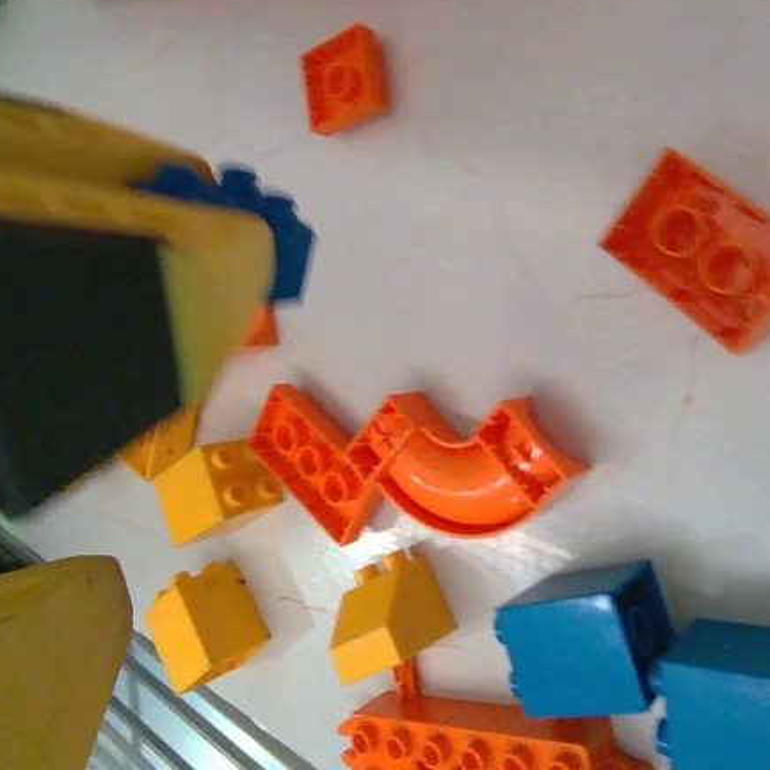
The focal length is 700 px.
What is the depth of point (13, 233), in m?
0.101
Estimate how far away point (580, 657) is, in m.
0.188
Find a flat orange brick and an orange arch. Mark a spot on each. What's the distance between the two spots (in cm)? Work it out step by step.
Flat orange brick: pixel (712, 249), depth ≈ 17.6 cm
Orange arch: pixel (468, 468), depth ≈ 23.2 cm
Gap in the image plane ≈ 8.9 cm
Depth gap = 23.2 − 17.6 = 5.6 cm
Straight-line distance = √(gap in the image plane² + depth gap²) = √(8.9² + 5.6²) = 10.5 cm
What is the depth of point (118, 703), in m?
0.380
